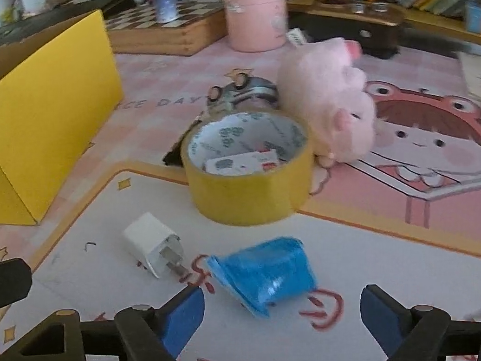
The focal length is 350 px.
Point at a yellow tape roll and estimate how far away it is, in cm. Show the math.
Location: (260, 198)
Opposite edges: (187, 175), (313, 161)
Size in the image = √((313 − 187)² + (175 − 161)²) = 127 px
Actual size ≈ 8.2 cm
Distance = focal length × actual size ÷ size in the image = 350 × 8.2 ÷ 127 = 22.6 cm
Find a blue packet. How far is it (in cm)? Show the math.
Location: (273, 272)
Opposite edges: (228, 289), (309, 267)
Size in the image = √((309 − 228)² + (289 − 267)²) = 84 px
Actual size ≈ 4.4 cm
Distance = focal length × actual size ÷ size in the image = 350 × 4.4 ÷ 84 = 18.3 cm
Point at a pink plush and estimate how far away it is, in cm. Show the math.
Location: (319, 87)
Opposite edges: (286, 112), (367, 93)
Size in the image = √((367 − 286)² + (112 − 93)²) = 83 px
Actual size ≈ 6.3 cm
Distance = focal length × actual size ÷ size in the image = 350 × 6.3 ÷ 83 = 26.6 cm
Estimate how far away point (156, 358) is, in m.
0.067
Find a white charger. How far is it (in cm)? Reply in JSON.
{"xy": [152, 242], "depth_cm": 19.3}
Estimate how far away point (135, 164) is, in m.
0.285
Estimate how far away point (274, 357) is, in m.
0.170
